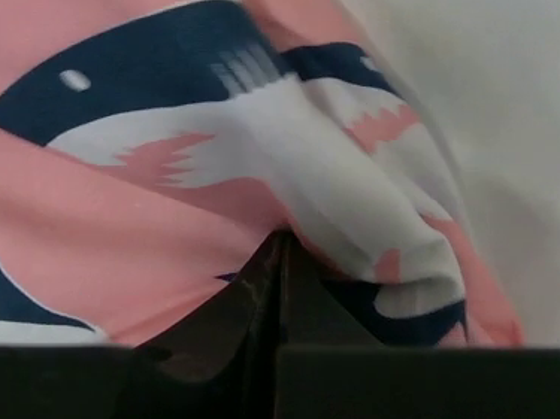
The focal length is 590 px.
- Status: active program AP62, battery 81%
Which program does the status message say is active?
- AP62
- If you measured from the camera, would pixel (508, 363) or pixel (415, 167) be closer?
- pixel (508, 363)
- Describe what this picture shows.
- A dark gripper is at a bunched piece of pink fabric with a navy and white pattern, lying on a plain pale surface.
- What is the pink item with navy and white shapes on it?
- A piece of patterned fabric
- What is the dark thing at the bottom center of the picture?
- The gripper's jaws
